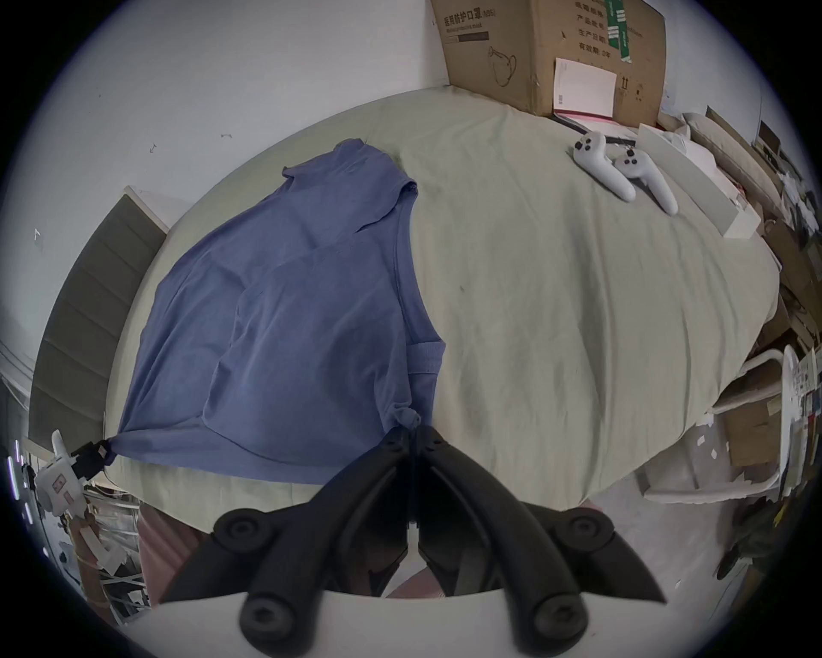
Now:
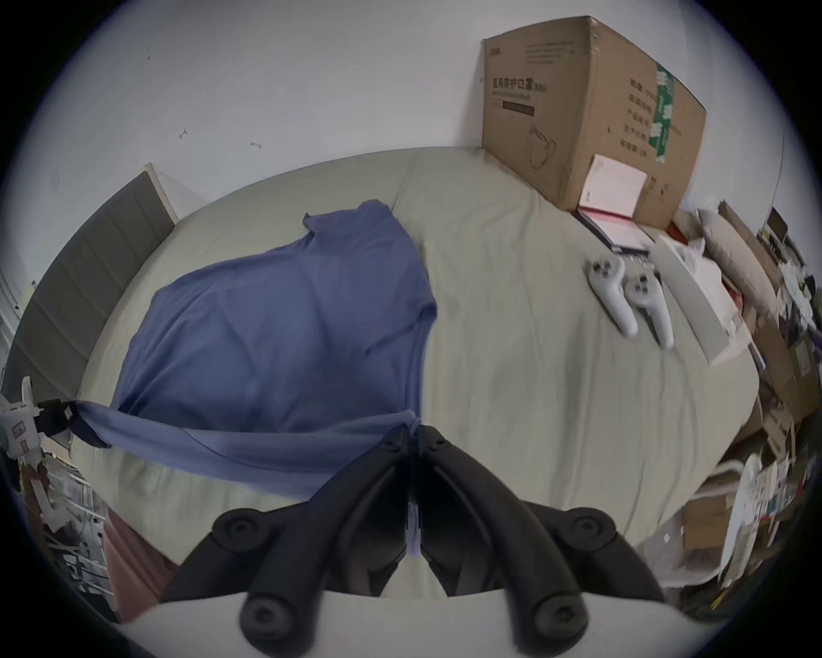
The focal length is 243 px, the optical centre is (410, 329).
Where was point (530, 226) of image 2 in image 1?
[505, 128]
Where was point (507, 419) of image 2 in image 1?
[513, 272]
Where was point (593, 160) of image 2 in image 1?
[556, 64]
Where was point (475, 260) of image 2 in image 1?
[452, 157]
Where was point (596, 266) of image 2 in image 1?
[578, 145]
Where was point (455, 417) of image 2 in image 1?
[453, 278]
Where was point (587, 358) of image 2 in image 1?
[588, 216]
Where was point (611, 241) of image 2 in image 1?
[592, 133]
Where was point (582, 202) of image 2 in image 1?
[556, 105]
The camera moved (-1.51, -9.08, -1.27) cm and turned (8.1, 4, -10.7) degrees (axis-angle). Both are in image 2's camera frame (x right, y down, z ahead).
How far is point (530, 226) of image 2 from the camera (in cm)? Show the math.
Same point in image 1: (505, 128)
Lens distortion: too large to triangulate
Depth by eye ≈ 39.7 cm
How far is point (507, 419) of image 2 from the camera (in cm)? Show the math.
Same point in image 1: (513, 272)
Lens distortion: too large to triangulate
Depth by eye ≈ 21.0 cm
